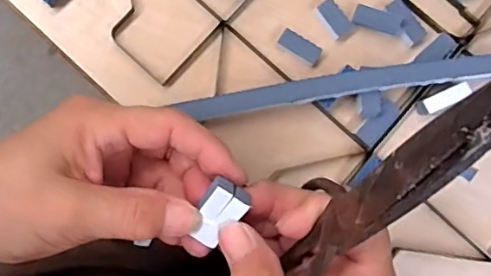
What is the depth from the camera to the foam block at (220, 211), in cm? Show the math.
Opposite edges: (238, 185), (201, 243)
Actual size across the view ≈ 3.2 cm
Size in pixels = √((238 - 201)² + (243 - 185)²) = 69 px
Focal length ≈ 510 px
Distance from the camera = focal length × actual size / size in pixels = 510 × 3.2 / 69 = 23.7 cm
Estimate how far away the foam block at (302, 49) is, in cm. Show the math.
Opposite edges: (280, 34), (319, 59)
Actual size across the view ≈ 2.8 cm
Size in pixels = √((319 - 280)² + (59 - 34)²) = 46 px
Distance from the camera = focal length × actual size / size in pixels = 510 × 2.8 / 46 = 31.0 cm
